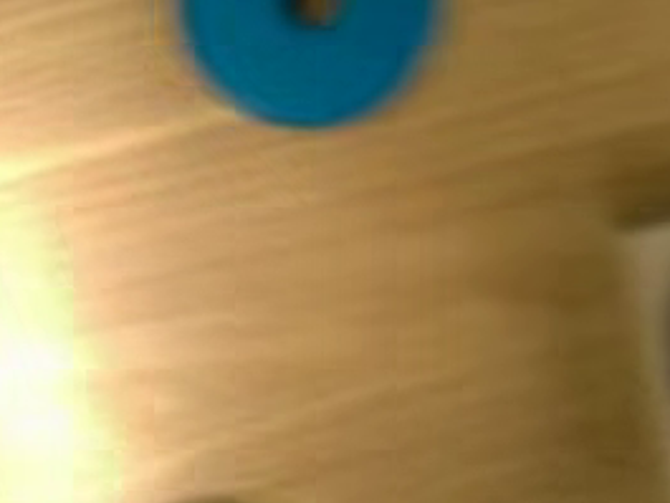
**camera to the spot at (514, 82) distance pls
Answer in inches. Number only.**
10.8

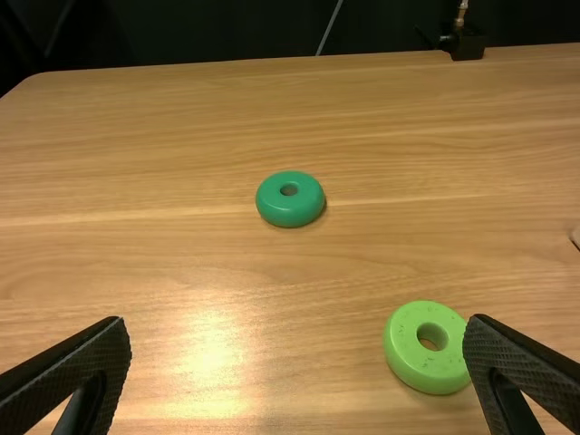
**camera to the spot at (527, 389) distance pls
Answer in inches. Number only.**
2.4

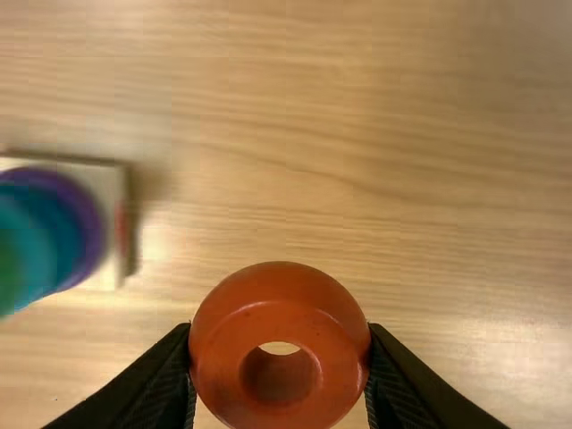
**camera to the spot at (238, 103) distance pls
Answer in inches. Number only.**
8.5

